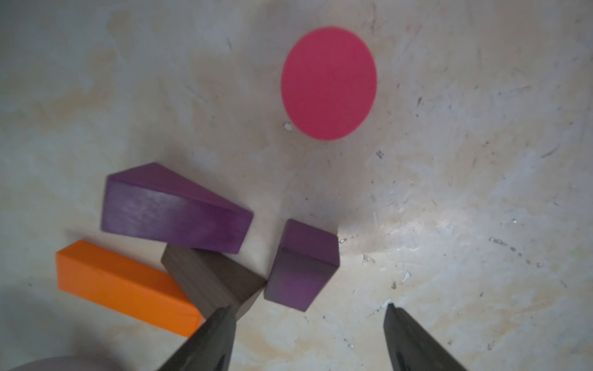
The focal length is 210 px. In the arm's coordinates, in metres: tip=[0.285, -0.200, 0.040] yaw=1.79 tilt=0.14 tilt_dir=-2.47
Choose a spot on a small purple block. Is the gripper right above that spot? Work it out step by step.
Small purple block: at (303, 264)
Spot straight below the gripper: (305, 292)
Gap right in the image ≈ -0.001 m
Gap up in the image ≈ 0.020 m
Image right, in the arm's axes = (cos(yaw), sin(yaw)) = (cos(1.79), sin(1.79)) = (-0.217, 0.976)
Image up, in the arm's axes = (-sin(yaw), cos(yaw)) = (-0.976, -0.217)
Move = gap right × image right + gap up × image up = -0.001 × (-0.217, 0.976) + 0.020 × (-0.976, -0.217) = (-0.019, -0.005) m
Target = tip + move = (0.285, -0.200) + (-0.019, -0.005) = (0.266, -0.205) m
Distance to move = √((-0.019)² + (-0.005)²) = 0.01965 m
Lined up (within 0.02 m)? 0.01965 < 0.02, so yes
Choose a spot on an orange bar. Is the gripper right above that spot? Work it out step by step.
Orange bar: at (125, 289)
Spot straight below the gripper: (305, 292)
Gap right in the image ≈ -0.109 m
Gap up in the image ≈ -0.012 m
Image right, in the arm's axes = (cos(yaw), sin(yaw)) = (cos(1.79), sin(1.79)) = (-0.217, 0.976)
Image up, in the arm's axes = (-sin(yaw), cos(yaw)) = (-0.976, -0.217)
Move = gap right × image right + gap up × image up = -0.109 × (-0.217, 0.976) + (-0.012) × (-0.976, -0.217) = (0.035, -0.104) m
Target = tip + move = (0.285, -0.200) + (0.035, -0.104) = (0.320, -0.304) m
Distance to move = √(0.035² + (-0.104)²) = 0.110 m
Lined up (within 0.02 m)? 0.110 ≥ 0.02, so no
